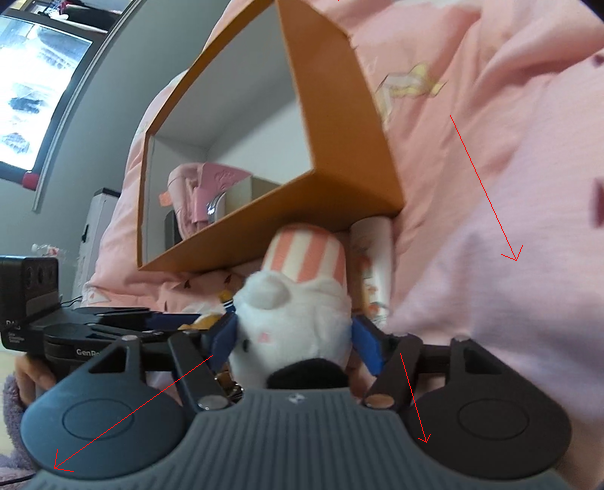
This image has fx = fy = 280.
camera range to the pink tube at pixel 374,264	20.4 centimetres
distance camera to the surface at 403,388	6.0 centimetres
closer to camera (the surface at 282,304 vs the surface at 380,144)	the surface at 282,304
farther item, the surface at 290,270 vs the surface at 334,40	the surface at 334,40
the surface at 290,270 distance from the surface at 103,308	22.1 centimetres
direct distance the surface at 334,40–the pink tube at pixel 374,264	21.0 centimetres
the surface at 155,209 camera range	36.2 centimetres
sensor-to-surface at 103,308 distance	23.8 centimetres
